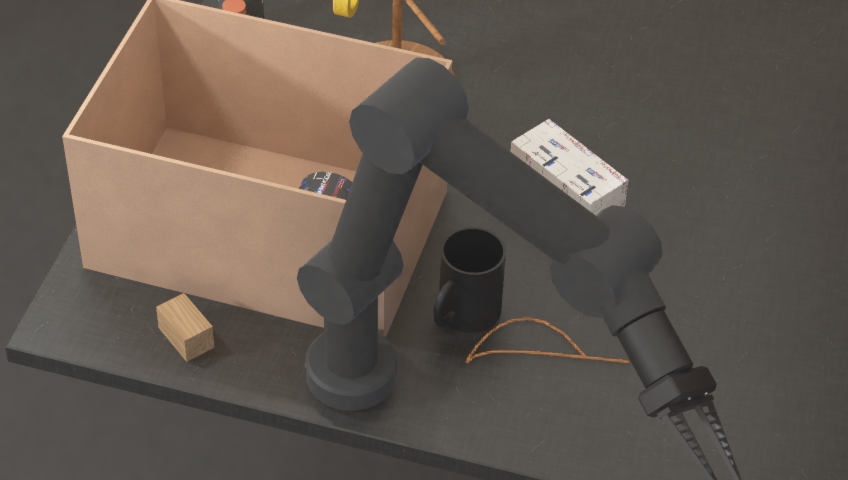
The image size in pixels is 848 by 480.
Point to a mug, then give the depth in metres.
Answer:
[470, 280], 2.246 metres

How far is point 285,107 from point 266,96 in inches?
1.07

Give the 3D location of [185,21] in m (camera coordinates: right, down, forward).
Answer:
(-0.289, -0.265, 2.388)

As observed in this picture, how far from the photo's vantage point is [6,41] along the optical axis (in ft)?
12.475

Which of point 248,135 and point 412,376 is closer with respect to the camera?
point 412,376

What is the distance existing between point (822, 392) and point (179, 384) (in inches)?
29.06

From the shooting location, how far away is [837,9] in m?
2.725

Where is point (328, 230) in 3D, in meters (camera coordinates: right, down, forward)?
(-0.106, -0.011, 2.188)

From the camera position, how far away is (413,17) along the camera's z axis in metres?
2.696

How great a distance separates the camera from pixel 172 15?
7.832 ft

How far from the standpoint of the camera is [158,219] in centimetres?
226.3

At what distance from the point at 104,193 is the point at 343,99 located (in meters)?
0.327

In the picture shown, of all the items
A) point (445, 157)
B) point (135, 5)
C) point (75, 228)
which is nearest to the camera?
point (445, 157)

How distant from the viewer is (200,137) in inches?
99.33

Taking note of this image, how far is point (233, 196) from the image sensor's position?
7.201 feet

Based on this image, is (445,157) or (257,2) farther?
(257,2)

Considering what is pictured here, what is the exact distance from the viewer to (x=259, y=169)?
248.6 cm

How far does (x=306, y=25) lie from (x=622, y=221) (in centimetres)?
83.6
